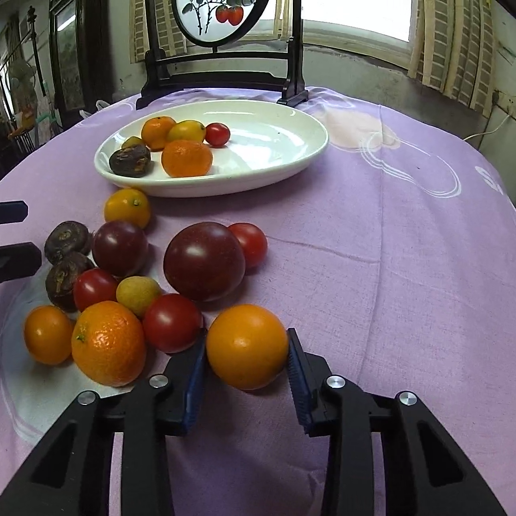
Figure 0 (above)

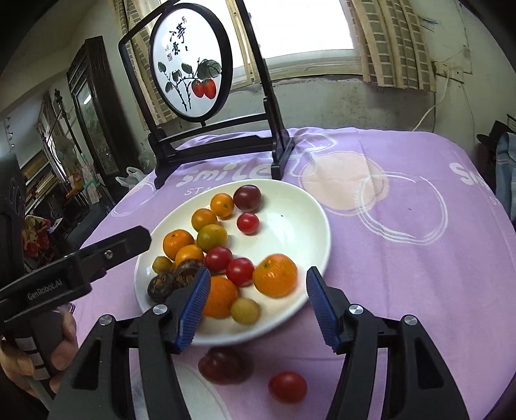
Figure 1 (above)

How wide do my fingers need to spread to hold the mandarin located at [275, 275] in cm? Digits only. 4.3
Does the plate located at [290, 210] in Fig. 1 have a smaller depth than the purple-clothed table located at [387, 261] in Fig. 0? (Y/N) N
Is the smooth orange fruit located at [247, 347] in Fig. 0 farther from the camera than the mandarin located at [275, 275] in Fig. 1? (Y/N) N
